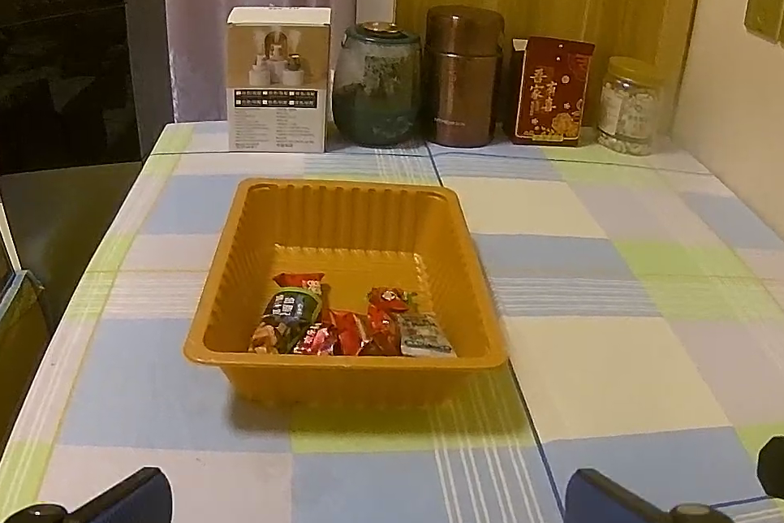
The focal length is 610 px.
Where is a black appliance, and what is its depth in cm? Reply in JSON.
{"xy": [67, 41], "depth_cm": 82.3}
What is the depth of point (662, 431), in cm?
42.6
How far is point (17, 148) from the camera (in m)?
0.932
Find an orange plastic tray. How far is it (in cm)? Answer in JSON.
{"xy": [369, 235], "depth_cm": 60.5}
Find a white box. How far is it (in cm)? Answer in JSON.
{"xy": [279, 49], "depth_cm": 70.4}
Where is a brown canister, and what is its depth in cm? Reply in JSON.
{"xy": [464, 37], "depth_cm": 75.0}
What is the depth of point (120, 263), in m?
0.574
